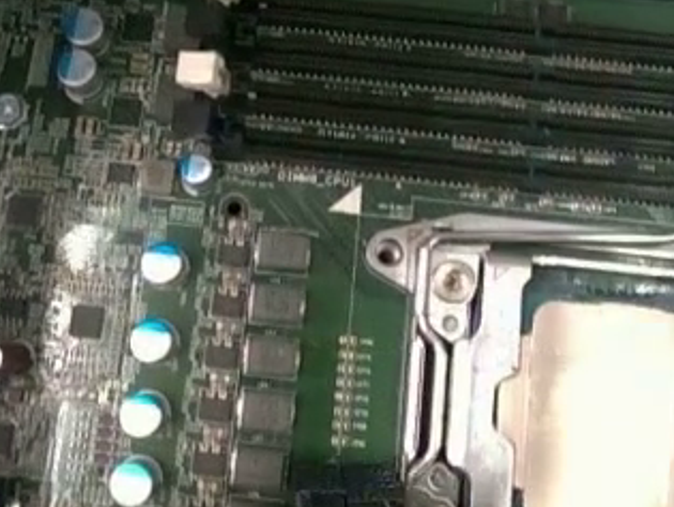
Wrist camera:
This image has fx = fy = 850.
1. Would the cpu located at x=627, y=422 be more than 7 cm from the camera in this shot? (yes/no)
Yes.
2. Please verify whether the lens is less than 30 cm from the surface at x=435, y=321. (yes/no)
Yes.
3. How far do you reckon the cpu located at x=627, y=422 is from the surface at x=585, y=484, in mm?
Roughly 14 mm.
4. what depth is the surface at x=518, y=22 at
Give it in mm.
The depth is 183 mm.
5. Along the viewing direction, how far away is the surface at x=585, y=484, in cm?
16.6 cm or so.
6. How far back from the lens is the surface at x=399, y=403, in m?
Maybe 0.173 m.
